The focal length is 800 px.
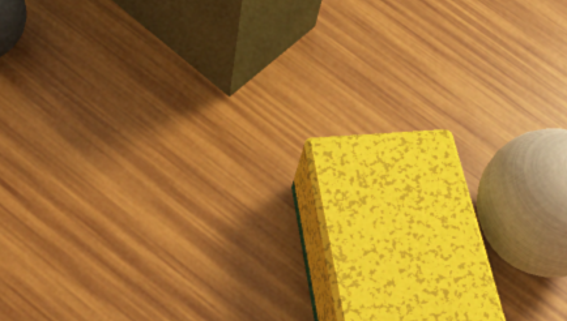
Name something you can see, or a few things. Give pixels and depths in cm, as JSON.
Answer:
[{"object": "ball", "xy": [553, 202], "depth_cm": 27.0}, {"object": "sponge", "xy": [395, 266], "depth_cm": 26.7}]

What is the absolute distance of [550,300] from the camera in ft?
1.011

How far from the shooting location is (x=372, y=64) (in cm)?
35.3

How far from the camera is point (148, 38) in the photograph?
344mm

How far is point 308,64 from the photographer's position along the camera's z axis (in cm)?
34.9

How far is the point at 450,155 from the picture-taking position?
291 millimetres

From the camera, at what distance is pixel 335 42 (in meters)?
0.357
